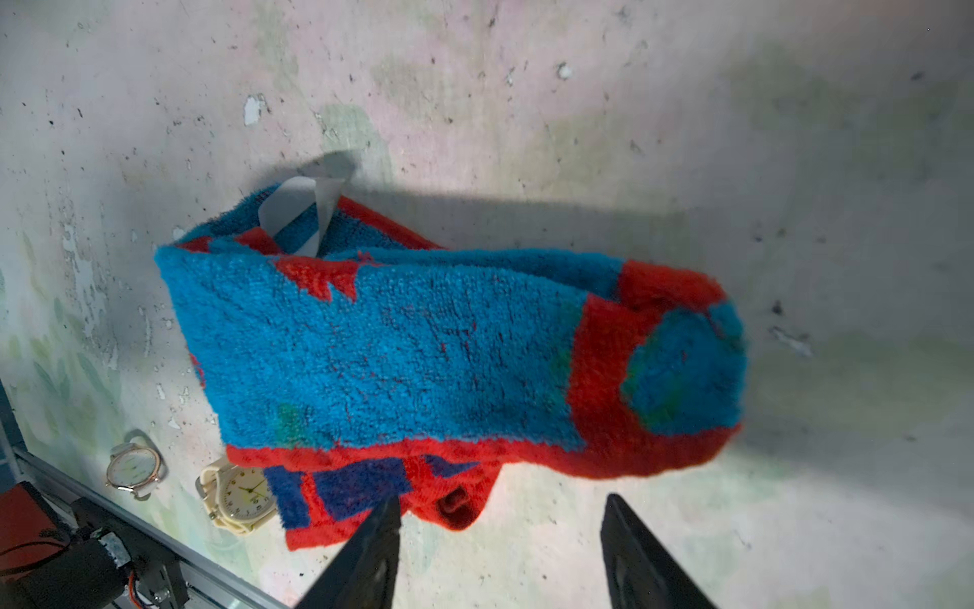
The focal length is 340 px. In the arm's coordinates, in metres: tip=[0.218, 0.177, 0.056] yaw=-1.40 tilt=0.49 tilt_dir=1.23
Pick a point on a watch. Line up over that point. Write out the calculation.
Watch: pixel (231, 487)
Going straight down, the gripper lands at: (542, 427)
Offset right in the picture ~ -0.178 m
Offset up in the picture ~ -0.068 m
Picture right, in the arm's axes = (cos(yaw), sin(yaw)) = (cos(-1.40), sin(-1.40)) = (0.170, -0.985)
Picture up, in the arm's axes = (-sin(yaw), cos(yaw)) = (0.985, 0.170)
Move = offset right * picture right + offset up * picture up = -0.178 * (0.170, -0.985) + (-0.068) * (0.985, 0.170) = (-0.097, 0.164) m
Goal = tip + move = (0.218, 0.177) + (-0.097, 0.164) = (0.121, 0.341) m
Distance to move = sqrt((-0.097)**2 + 0.164**2) = 0.191 m
Lined up before moving (within 0.02 m)? 0.191 >= 0.02, so no
